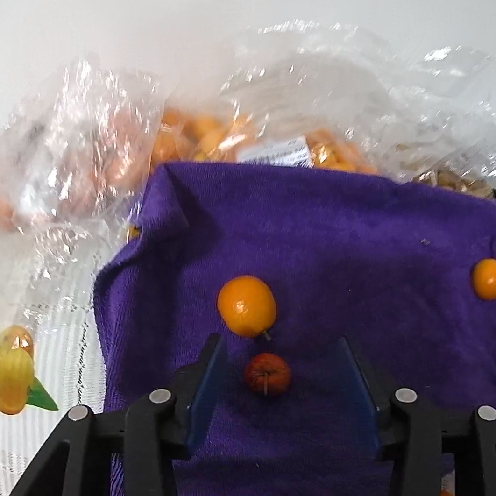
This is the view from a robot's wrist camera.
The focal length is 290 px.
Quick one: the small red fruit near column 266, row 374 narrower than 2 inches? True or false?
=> true
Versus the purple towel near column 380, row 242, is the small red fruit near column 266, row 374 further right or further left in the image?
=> left
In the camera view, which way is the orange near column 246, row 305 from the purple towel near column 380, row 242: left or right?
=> left
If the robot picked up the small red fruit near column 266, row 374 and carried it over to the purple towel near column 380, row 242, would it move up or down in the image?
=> up
